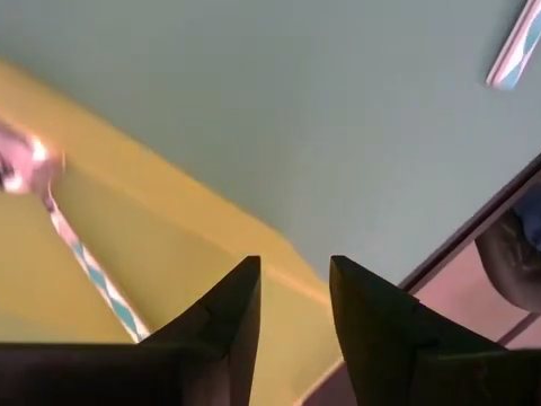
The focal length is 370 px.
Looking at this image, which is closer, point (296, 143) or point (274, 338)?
point (296, 143)

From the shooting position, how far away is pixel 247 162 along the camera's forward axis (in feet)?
0.64

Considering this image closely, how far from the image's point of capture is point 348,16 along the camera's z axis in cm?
17.6

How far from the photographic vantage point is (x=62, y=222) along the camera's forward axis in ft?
0.55

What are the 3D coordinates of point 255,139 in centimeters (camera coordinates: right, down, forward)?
(-0.8, -3.3, 19.1)

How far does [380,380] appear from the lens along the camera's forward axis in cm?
7.2

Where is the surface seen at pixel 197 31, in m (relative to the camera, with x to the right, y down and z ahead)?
(-0.032, -0.076, 0.161)

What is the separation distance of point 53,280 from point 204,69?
5.36 inches

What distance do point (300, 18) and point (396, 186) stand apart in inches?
4.54

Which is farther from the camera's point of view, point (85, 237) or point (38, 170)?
point (85, 237)

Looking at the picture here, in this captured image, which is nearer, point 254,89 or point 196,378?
point 196,378

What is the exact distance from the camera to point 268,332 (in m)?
0.25

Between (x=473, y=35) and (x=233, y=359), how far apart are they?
0.699 feet

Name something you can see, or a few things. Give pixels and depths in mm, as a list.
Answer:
- mint handle [97, 276]: 180 mm

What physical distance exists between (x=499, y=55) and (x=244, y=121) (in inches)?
5.89

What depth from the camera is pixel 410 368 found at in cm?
6.0

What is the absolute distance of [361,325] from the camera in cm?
8.0

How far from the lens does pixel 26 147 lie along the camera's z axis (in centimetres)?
13.5
